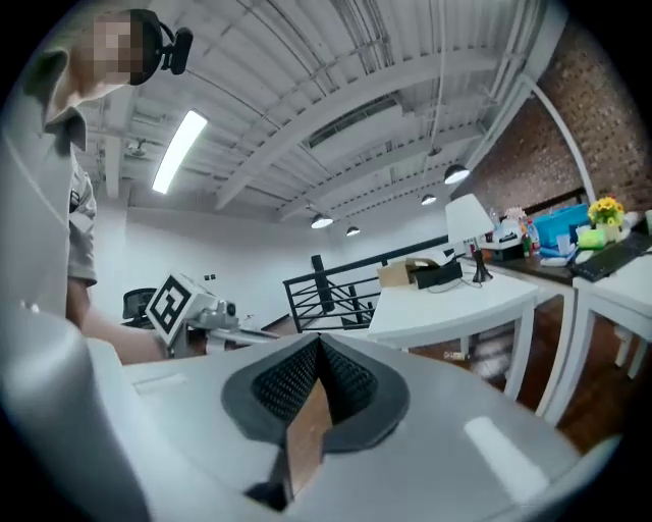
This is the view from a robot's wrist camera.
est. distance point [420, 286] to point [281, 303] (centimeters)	356.5
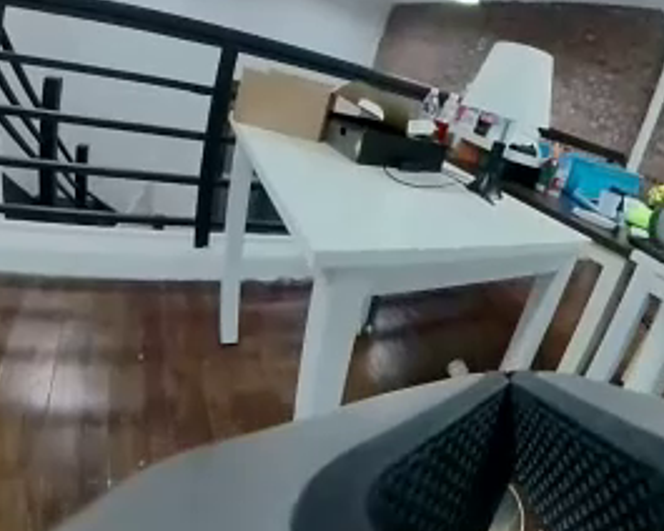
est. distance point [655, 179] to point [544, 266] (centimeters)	268.2
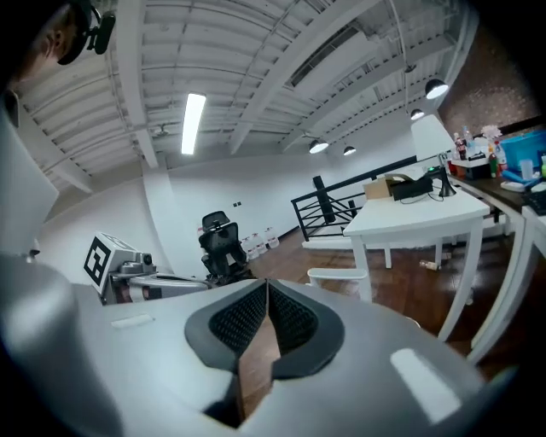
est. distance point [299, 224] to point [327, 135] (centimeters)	376.7
